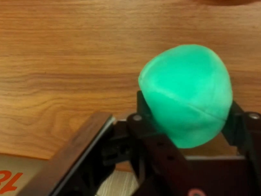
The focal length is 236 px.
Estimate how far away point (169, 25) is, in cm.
19.9
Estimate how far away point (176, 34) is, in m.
0.199
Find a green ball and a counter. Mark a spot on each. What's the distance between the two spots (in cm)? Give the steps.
Green ball: pixel (190, 73), depth ≈ 13.8 cm
Counter: pixel (32, 44), depth ≈ 22.6 cm
Offset across the image ≈ 13.6 cm
Depth offset = 22.6 - 13.8 = 8.8 cm
Distance = sqrt(offset across the image^2 + depth offset^2) = sqrt(13.6^2 + 8.8^2) = 16.2 cm
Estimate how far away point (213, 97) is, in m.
0.134
